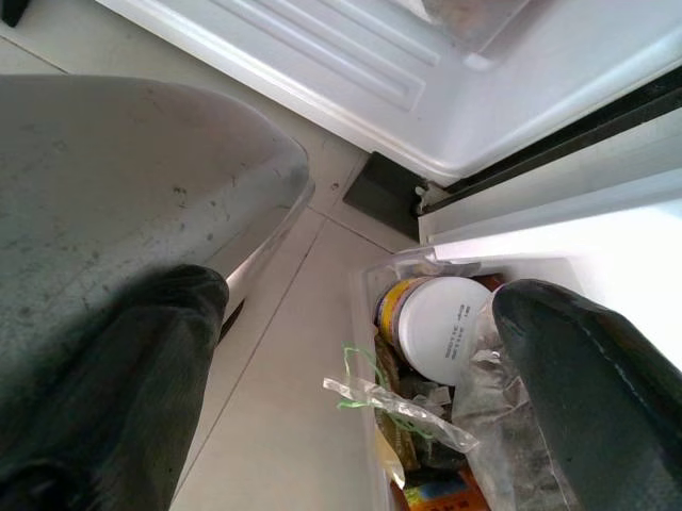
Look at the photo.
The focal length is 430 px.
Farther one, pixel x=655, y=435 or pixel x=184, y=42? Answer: Pixel x=184, y=42
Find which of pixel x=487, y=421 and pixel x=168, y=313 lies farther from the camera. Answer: Pixel x=487, y=421
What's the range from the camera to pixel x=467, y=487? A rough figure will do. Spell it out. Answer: Thirty-one centimetres
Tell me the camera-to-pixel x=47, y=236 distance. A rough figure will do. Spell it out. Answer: Seven centimetres
